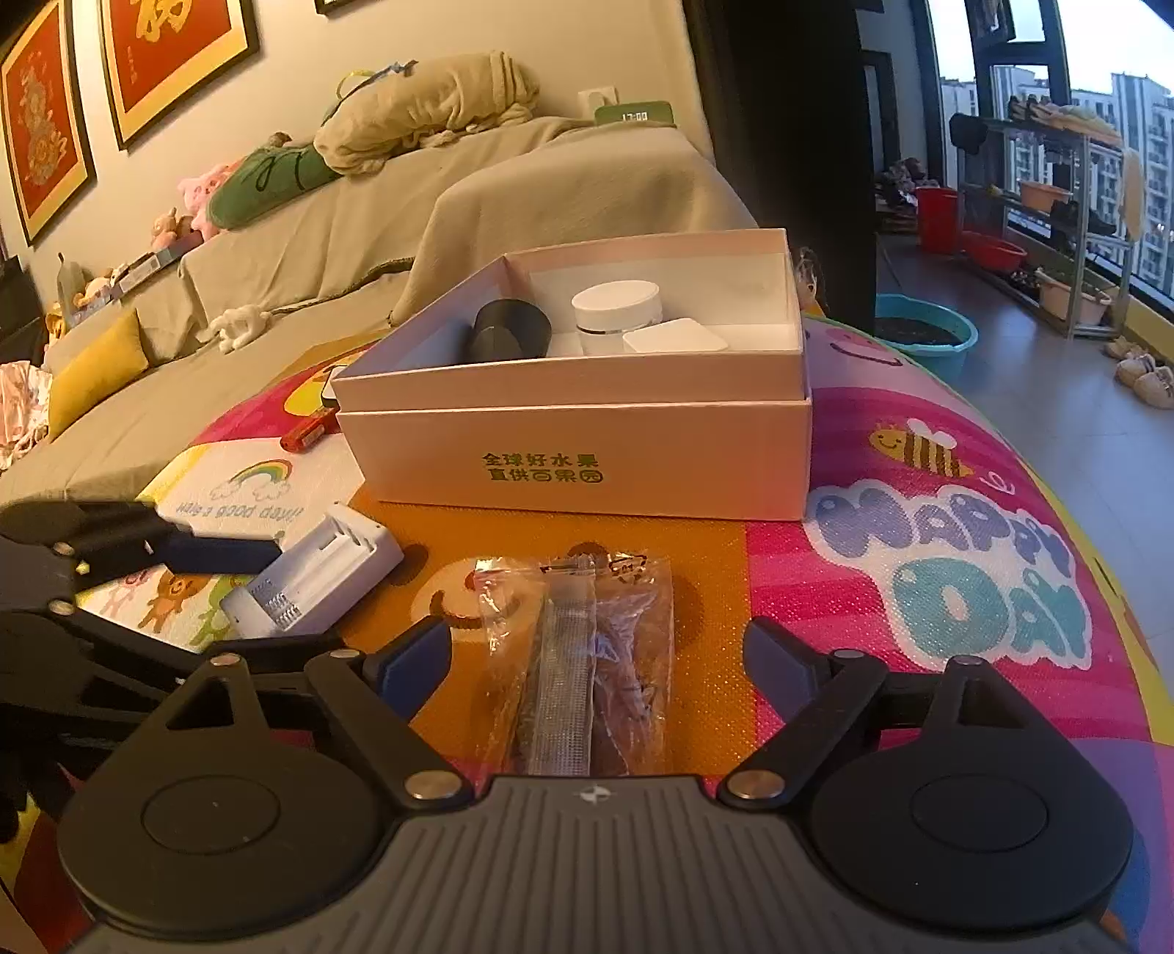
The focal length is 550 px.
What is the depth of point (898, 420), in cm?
23.5
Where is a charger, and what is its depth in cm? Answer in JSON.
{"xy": [315, 565], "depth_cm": 20.6}
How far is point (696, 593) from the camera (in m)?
0.18
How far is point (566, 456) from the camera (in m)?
0.20
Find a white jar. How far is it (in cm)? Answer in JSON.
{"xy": [617, 309], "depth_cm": 29.8}
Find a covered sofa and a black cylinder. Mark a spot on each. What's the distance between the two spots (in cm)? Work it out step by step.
Covered sofa: at (367, 242), depth ≈ 103.9 cm
Black cylinder: at (509, 330), depth ≈ 30.0 cm
Offset in the image plane ≈ 64.5 cm
Depth offset = 103.9 - 30.0 = 73.9 cm
Distance = √(offset in the image plane² + depth offset²) = √(64.5² + 73.9²) = 98.1 cm
